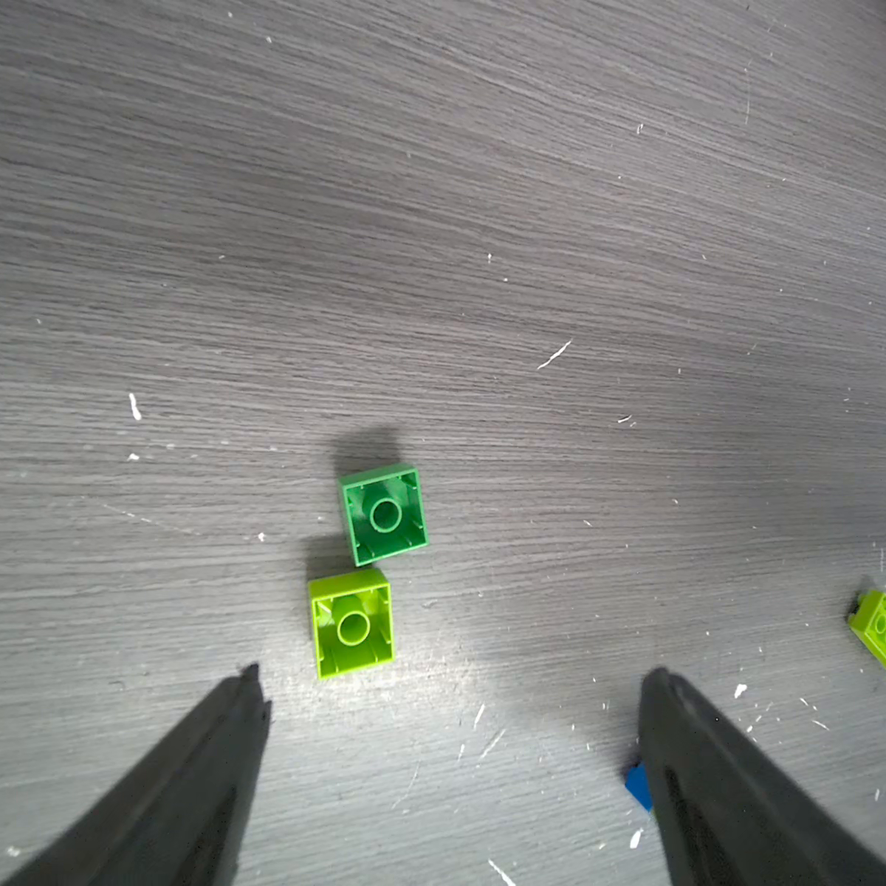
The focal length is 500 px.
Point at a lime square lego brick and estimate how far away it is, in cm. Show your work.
Location: (353, 635)
Edges: (312, 627), (391, 618)
Apparent size = sqrt((391 - 312)^2 + (627 - 618)^2) = 80 px
Actual size ≈ 3.3 cm
Distance from the camera = focal length * actual size / apparent size = 500 * 3.3 / 80 = 20.6 cm
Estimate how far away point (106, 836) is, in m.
0.063
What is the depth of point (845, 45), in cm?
31.8
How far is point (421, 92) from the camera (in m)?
0.220
